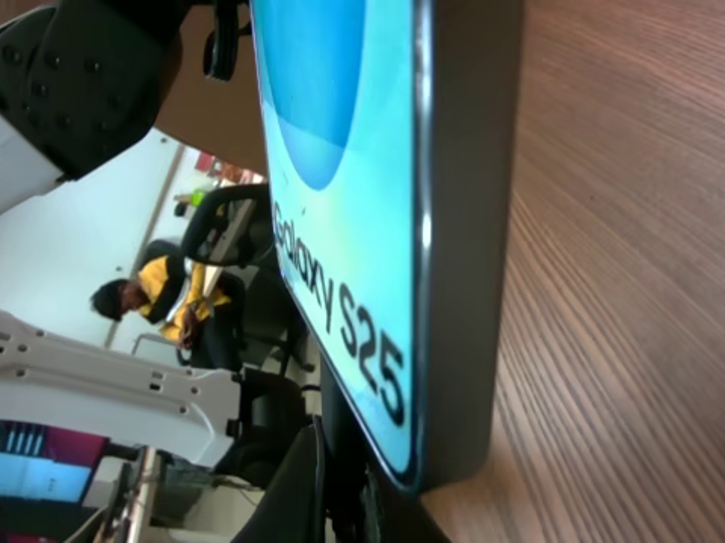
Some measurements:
The point at (547, 367): less than 70 cm from camera? Return a boolean.
Answer:
true
Depth of the point at (278, 85) from the viewer, in cm?
Answer:
about 7.5 cm
how far behind the point at (55, 406), depth-wise, is the point at (218, 169), in cm?
Answer:
about 190.8 cm
